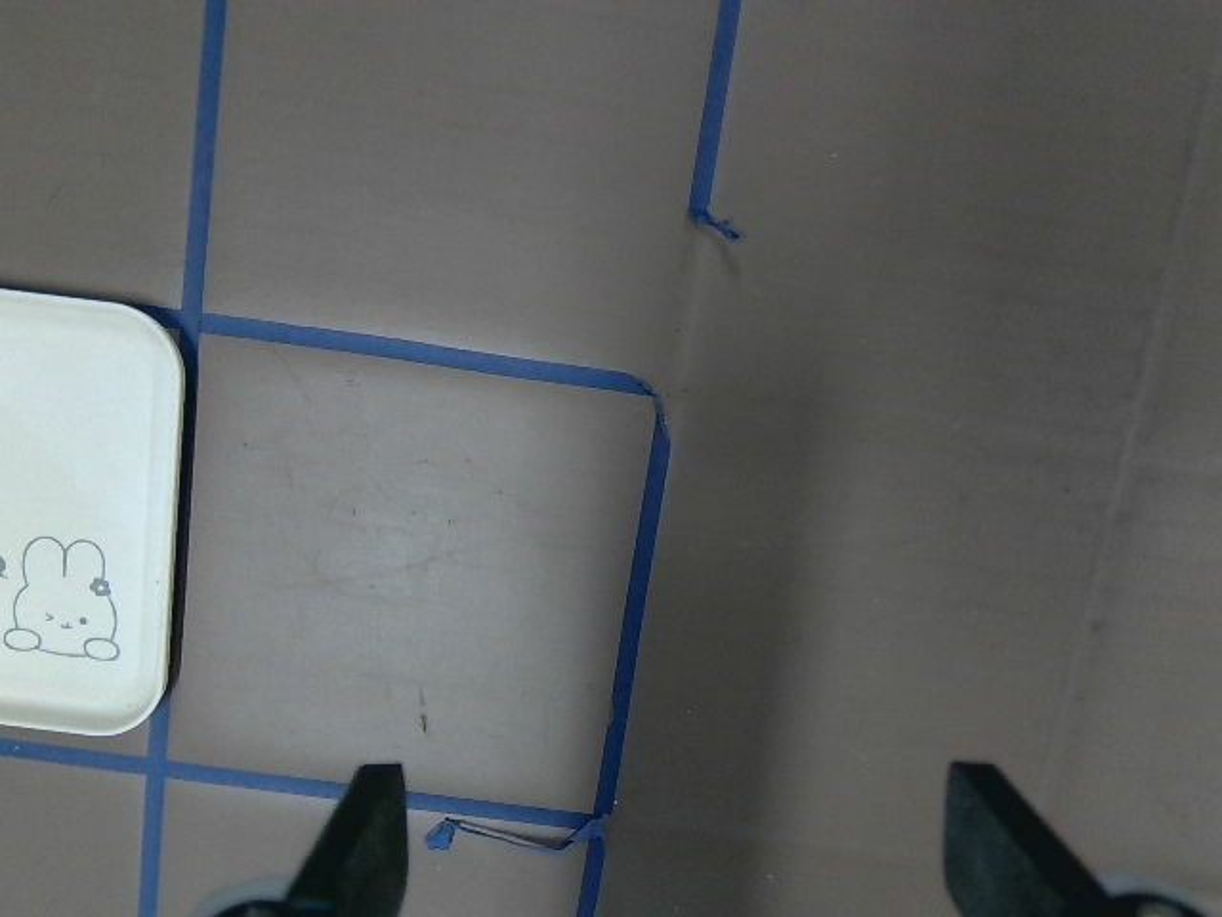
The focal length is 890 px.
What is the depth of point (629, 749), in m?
0.479
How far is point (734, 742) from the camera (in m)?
0.479
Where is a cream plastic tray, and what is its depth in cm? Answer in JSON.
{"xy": [90, 371], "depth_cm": 44.0}
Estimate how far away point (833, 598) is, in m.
0.468
